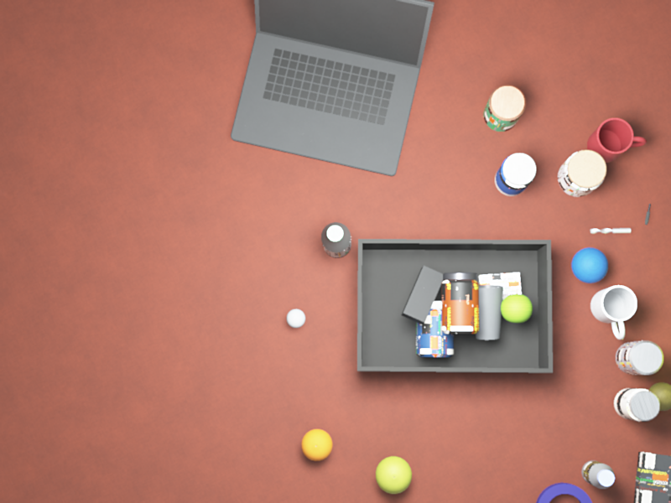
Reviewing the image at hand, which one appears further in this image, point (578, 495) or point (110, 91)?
point (110, 91)

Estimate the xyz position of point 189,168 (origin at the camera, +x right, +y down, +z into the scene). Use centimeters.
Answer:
(-31.0, -17.5, 225.4)

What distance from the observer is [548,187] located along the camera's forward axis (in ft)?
7.31

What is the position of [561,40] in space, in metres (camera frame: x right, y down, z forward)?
(0.481, -0.449, 2.263)

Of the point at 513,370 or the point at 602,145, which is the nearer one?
the point at 513,370

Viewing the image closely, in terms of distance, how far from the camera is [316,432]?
213.8cm

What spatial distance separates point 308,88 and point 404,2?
0.30 m

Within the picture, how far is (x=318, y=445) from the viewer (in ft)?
6.97

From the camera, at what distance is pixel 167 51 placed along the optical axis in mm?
2284

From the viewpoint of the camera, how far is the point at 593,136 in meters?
2.18

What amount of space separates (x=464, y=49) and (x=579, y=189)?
395mm

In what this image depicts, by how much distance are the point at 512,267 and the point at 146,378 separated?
795mm

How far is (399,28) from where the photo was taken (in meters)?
2.14

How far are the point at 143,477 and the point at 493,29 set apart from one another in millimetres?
1193

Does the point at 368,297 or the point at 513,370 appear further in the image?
the point at 368,297

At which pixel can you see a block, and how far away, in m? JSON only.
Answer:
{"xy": [423, 295], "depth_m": 2.101}

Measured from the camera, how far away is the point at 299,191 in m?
2.24

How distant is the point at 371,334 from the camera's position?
2.20 meters
